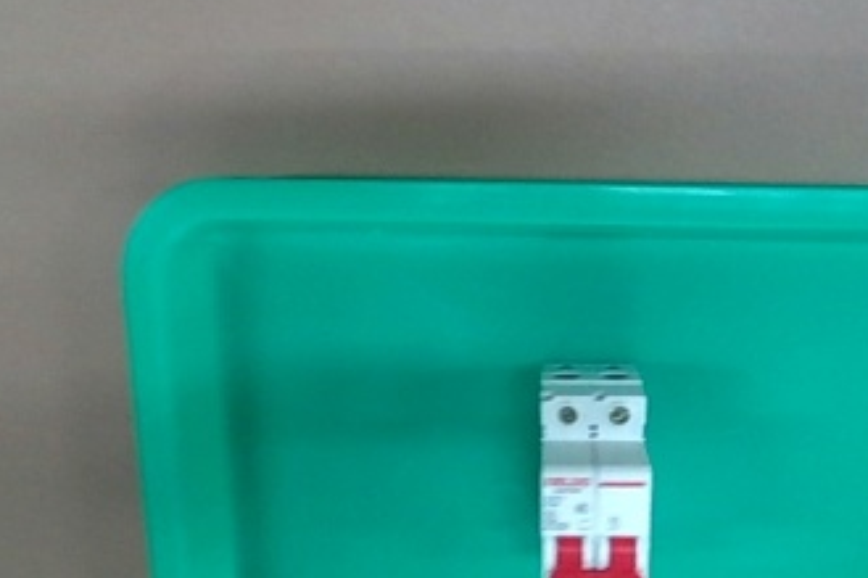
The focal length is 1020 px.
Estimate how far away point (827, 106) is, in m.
0.357
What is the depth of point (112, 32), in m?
0.361
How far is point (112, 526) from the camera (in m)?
0.419
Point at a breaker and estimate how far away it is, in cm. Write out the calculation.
Position in the image: (594, 479)
Edge pixels: (542, 481), (650, 481)
Apparent span = 650 - 542 = 108 px
True span ≈ 3.5 cm
Distance from the camera = focal length · true span / apparent span = 1020 · 3.5 / 108 = 33.1 cm
